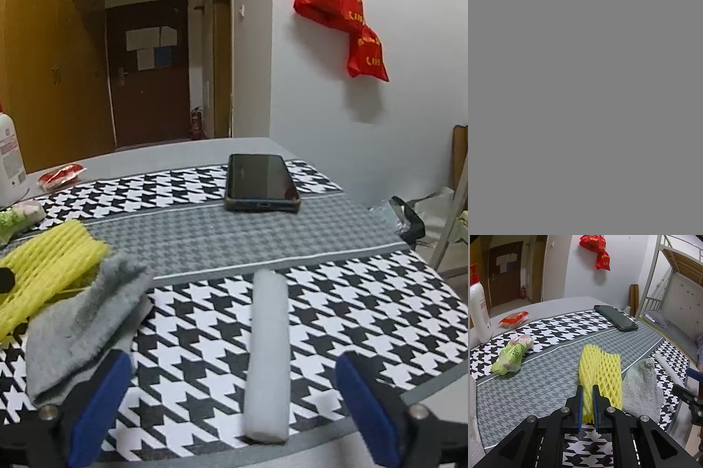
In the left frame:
Prompt: Going by depth from the camera, is the white foam roll near 270,354 the nearer one relative to the point at 46,99?
Response: yep

Prompt: How far are the grey cloth near 83,326 and the white foam roll near 270,354 from each other in inches? No need to be exact.
Response: 4 inches

Prompt: What's the length of the vector from the yellow sleeve near 46,275 to the point at 282,379 in inches? No need to be exact.
Response: 7 inches

Prompt: Estimate depth: the yellow sleeve near 46,275. [inches] No need to be exact.
Response: 7 inches

Prompt: Depth check: which is nearer the camera, the point at 247,463 or the grey cloth near 83,326?
Response: the point at 247,463

Prompt: Please tell me whether the point at 253,171 or the point at 176,300 is farther from the camera.
Response: the point at 253,171

